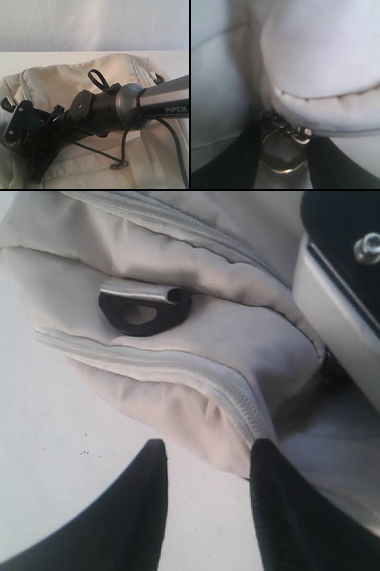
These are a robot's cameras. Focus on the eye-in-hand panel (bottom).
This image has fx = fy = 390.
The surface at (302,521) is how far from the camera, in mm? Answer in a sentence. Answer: The camera is separated from the surface at (302,521) by 74 mm.
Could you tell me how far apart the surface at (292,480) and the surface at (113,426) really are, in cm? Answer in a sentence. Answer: The Euclidean distance from the surface at (292,480) to the surface at (113,426) measures 29.0 cm.
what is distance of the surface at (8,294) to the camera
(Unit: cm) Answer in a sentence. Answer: The surface at (8,294) lies at roughly 44.1 cm from the camera.
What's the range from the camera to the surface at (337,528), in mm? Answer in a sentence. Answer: The distance from the camera to the surface at (337,528) is 72 mm.
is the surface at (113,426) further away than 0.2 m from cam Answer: Yes.
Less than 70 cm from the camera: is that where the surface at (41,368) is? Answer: Yes.
